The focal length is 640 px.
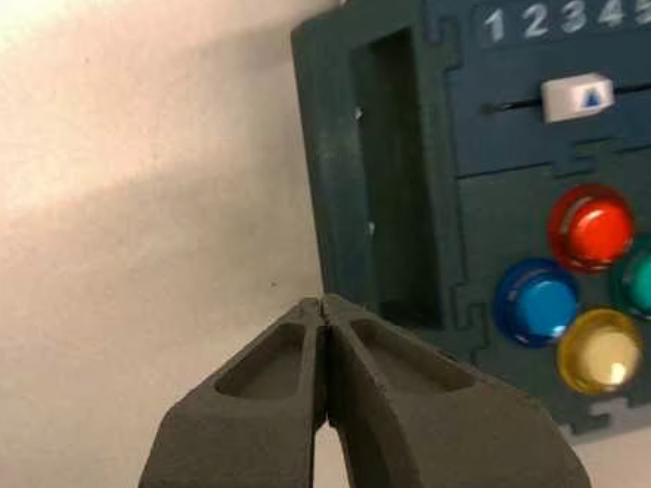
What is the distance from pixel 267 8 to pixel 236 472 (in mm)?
251

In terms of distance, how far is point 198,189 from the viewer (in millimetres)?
290

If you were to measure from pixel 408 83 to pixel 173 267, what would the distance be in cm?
14.0

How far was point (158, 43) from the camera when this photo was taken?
0.900 feet

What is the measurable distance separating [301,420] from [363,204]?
0.139m

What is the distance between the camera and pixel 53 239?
0.277 metres

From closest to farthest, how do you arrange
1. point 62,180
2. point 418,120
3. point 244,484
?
point 244,484 < point 418,120 < point 62,180

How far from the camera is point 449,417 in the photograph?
0.084 meters

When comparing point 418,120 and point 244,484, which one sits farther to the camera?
point 418,120

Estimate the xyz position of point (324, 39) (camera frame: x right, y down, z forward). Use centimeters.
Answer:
(-0.1, -6.6, 20.4)

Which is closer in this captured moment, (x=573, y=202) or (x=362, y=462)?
(x=362, y=462)

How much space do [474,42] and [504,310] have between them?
0.309ft

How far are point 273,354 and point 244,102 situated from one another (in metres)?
0.203

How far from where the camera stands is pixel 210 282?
0.298 metres

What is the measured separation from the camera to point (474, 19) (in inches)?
8.43

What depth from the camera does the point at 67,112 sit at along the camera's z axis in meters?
0.269

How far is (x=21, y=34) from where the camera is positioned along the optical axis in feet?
0.850

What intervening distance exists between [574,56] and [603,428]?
0.463 ft

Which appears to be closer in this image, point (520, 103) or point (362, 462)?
point (362, 462)

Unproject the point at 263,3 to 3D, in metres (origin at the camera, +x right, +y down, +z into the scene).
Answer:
(-0.028, -0.109, 0.283)

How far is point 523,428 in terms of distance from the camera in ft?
0.265

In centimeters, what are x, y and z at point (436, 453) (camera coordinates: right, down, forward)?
(1.3, 2.4, 7.7)

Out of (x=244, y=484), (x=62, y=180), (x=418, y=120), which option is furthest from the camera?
(x=62, y=180)
